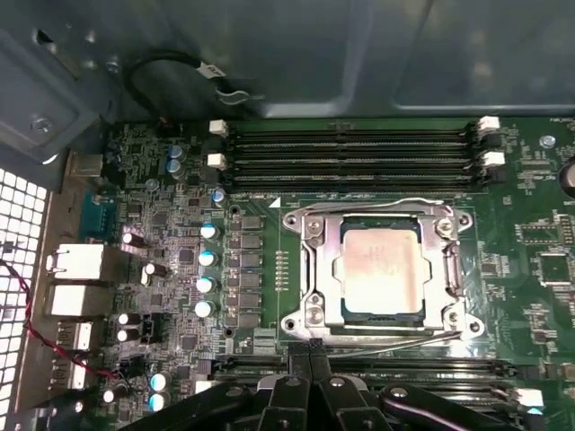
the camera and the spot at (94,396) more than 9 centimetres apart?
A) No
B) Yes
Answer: B)
